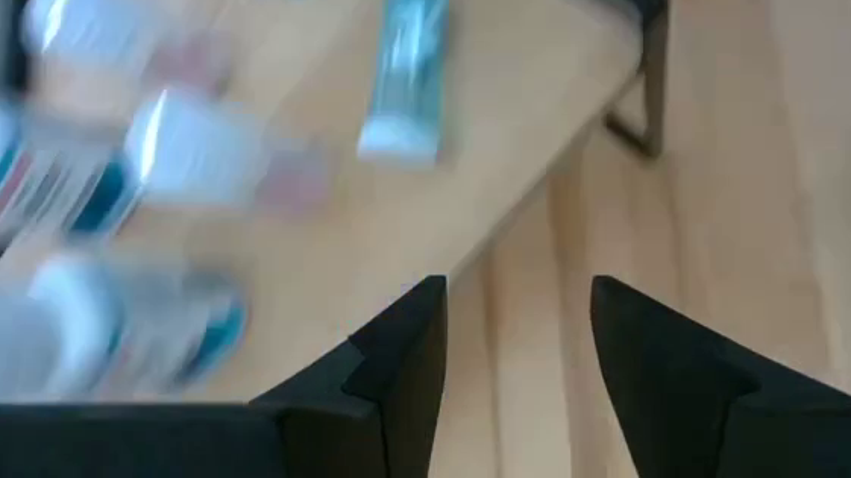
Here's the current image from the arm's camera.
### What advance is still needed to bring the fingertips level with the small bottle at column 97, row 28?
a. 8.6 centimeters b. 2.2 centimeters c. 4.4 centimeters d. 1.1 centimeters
a

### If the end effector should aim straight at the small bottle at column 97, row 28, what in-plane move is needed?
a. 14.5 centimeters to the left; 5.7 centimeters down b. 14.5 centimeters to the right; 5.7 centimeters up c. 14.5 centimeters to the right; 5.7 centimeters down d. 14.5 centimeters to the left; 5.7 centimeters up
d

